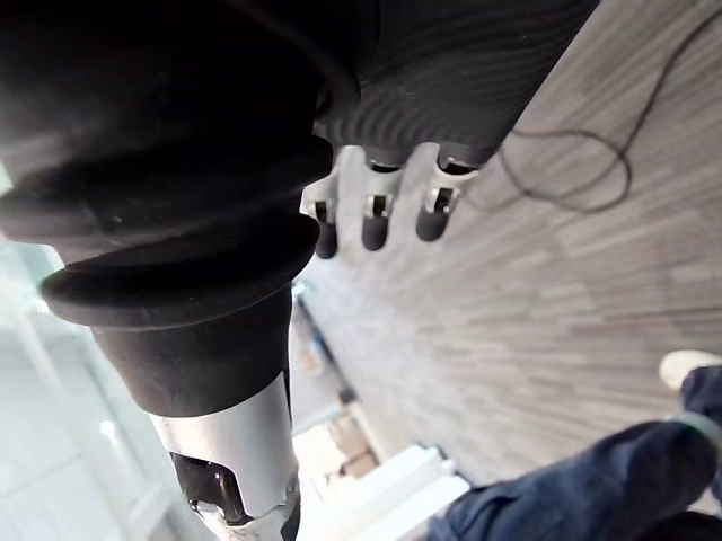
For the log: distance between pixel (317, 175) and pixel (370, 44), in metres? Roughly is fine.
That's roughly 0.03 metres.
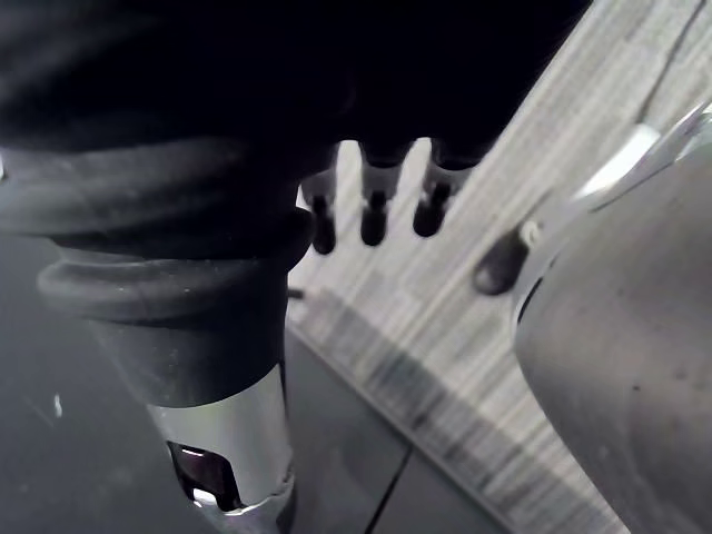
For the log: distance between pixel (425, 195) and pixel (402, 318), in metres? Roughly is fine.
That's roughly 0.47 metres.
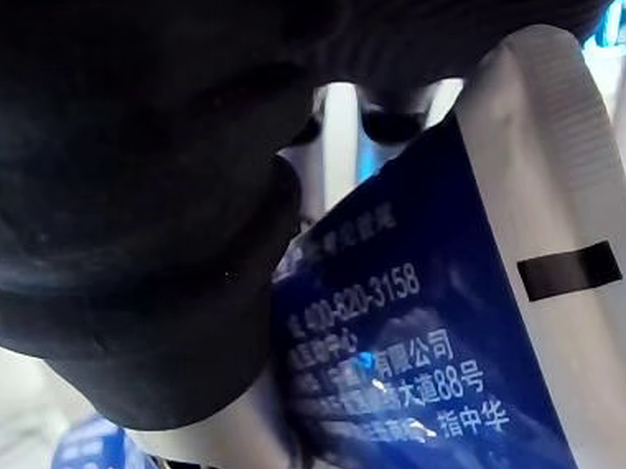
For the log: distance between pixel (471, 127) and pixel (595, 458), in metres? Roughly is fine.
That's roughly 0.06 metres.
